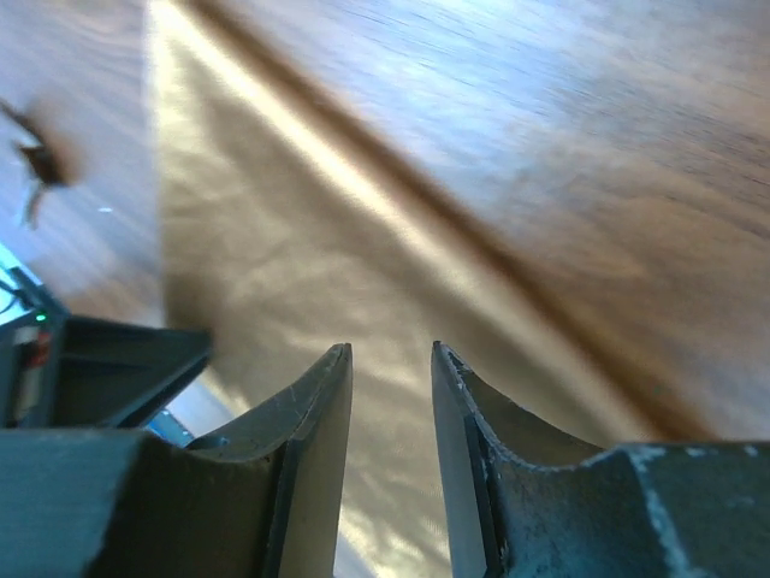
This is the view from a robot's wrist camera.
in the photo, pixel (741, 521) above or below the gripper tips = below
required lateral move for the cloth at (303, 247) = left
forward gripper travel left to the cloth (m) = 0.059
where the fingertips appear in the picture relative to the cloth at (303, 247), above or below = below
